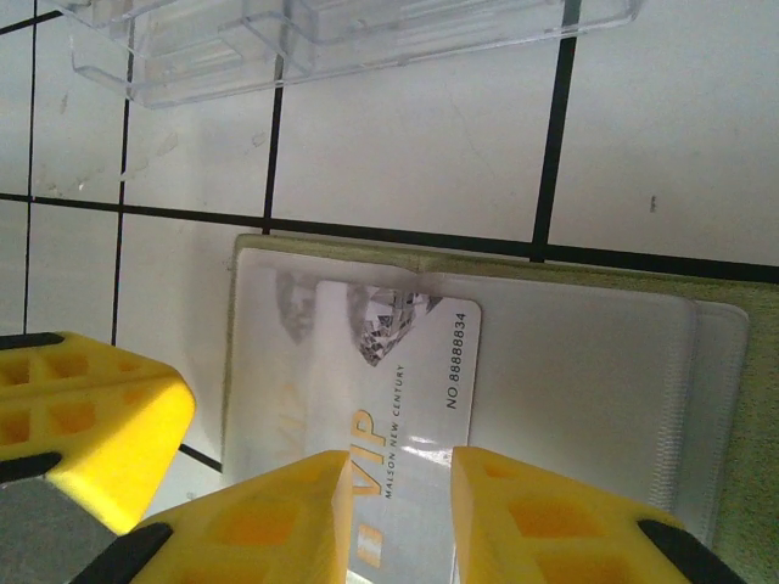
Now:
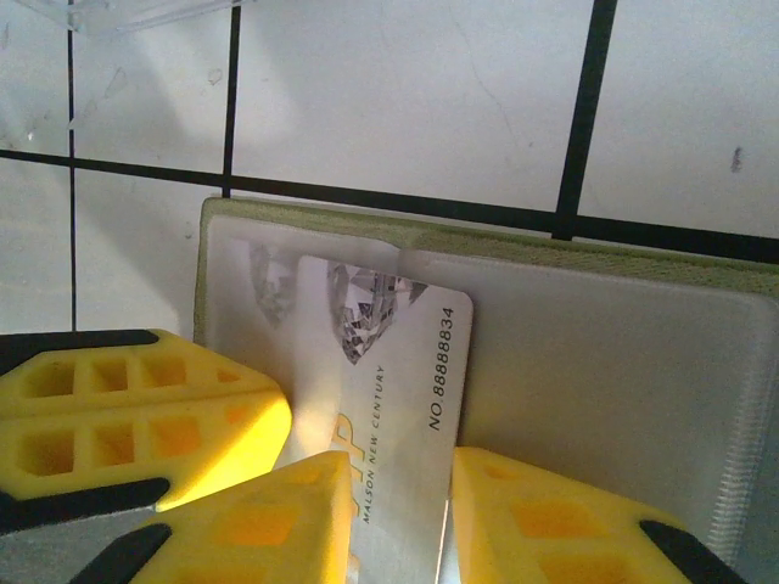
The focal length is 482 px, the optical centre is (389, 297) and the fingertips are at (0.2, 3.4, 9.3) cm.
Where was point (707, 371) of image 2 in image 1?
[645, 357]
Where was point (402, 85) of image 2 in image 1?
[413, 150]
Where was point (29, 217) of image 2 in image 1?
[79, 252]
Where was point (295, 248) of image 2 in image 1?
[318, 274]
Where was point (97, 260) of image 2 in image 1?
[141, 289]
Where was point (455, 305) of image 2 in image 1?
[467, 311]
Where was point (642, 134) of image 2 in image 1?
[590, 186]
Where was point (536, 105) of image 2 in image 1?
[514, 165]
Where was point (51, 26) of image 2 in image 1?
[111, 96]
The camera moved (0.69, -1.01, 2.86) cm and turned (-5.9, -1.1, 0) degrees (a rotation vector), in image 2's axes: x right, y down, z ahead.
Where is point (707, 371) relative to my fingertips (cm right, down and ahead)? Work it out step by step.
Same point in image 1: (645, 357)
Lens distortion: small
Without the rotation = (645, 357) rotated by (5.9, 1.1, 0) degrees = (655, 307)
Shift in y = 307 − 371 = -64 px
Pixels from centre = 307 − 297 = 10 px
Depth = (focal length × move down − pixels from centre × move ahead) ÷ shift = (482 × (-1.01) − 10 × 2.86) ÷ (-64) = (-486.82 − 28.6) ÷ (-64) = -515.42 ÷ (-64) = 8.1 cm
Right of the camera = (x − centre x) × depth ÷ focal length = (707 − 389) × 8.1 ÷ 482 = 5.3 cm
Down from the camera = (y − centre y) × depth ÷ focal length = (371 − 297) × 8.1 ÷ 482 = 1.2 cm
Offset = (right, down, depth) − fingertips = (5.3, 1.2, 8.1) − (0.2, 3.4, 9.3) = (5.1, -2.2, -1.2) cm
Between the fingers? no
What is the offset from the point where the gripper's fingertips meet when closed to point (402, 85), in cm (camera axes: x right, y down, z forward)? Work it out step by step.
Same point in image 1: (413, 150)
Lens distortion: small
Without the rotation = (413, 150) rotated by (5.9, 1.1, 0) degrees = (423, 94)
Shift in x = 423 − 402 = 21 px
Pixels from centre = 423 − 389 = 34 px
Depth = (focal length × move right − pixels from centre × move ahead) ÷ shift = (482 × 0.69 − 34 × 2.86) ÷ 21 = (332.58 − 97.24) ÷ 21 = 235.34 ÷ 21 = 11.2 cm
Right of the camera = (x − centre x) × depth ÷ focal length = (402 − 389) × 11.2 ÷ 482 = 0.3 cm
Down from the camera = (y − centre y) × depth ÷ focal length = (85 − 297) × 11.2 ÷ 482 = -4.9 cm
Offset = (right, down, depth) − fingertips = (0.3, -4.9, 11.2) − (0.2, 3.4, 9.3) = (0.1, -8.3, 1.9) cm
Between the fingers? no
